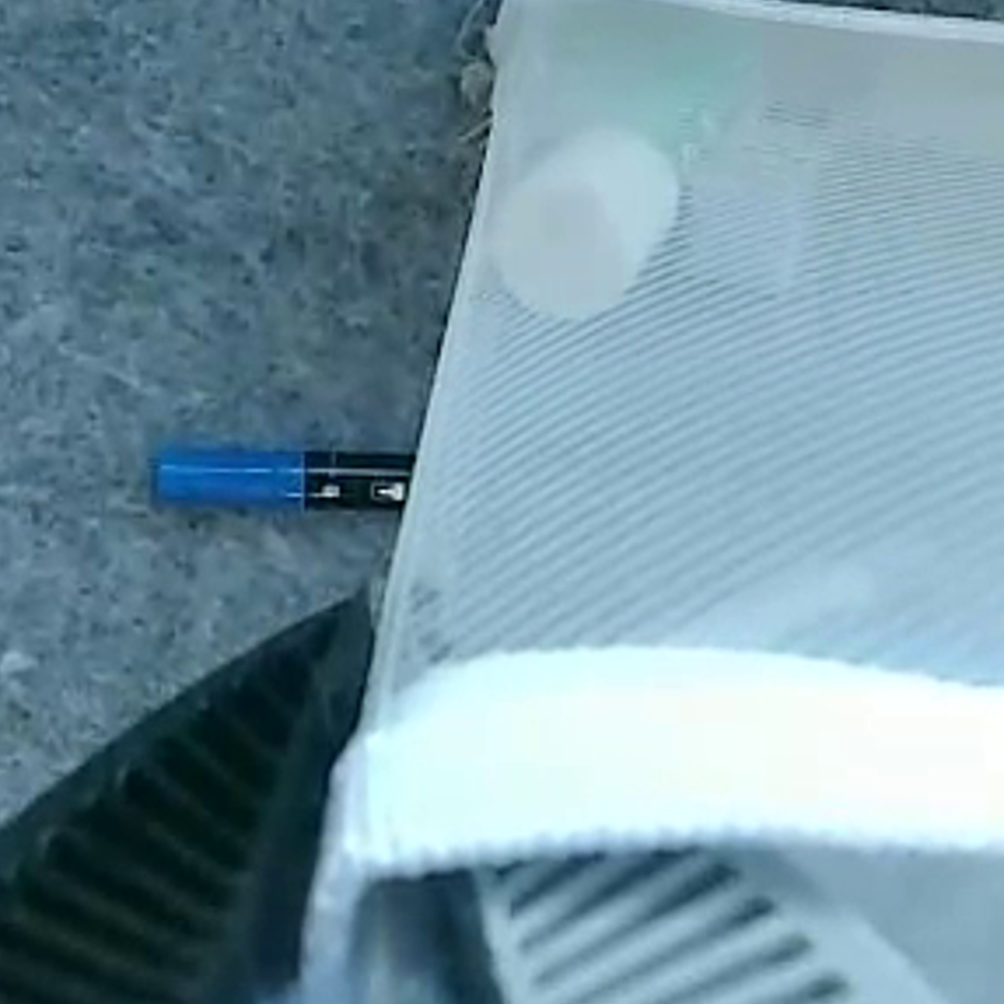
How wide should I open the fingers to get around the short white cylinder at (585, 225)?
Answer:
2.5 centimeters
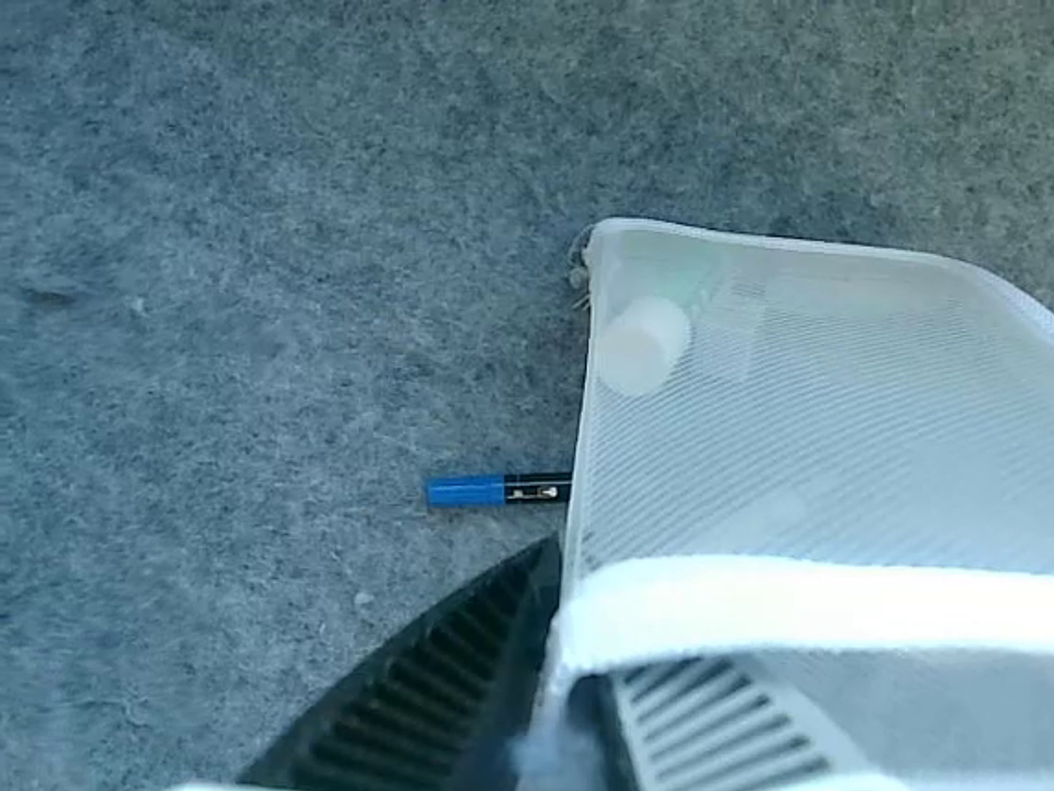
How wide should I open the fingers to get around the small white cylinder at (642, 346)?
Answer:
2.5 centimeters
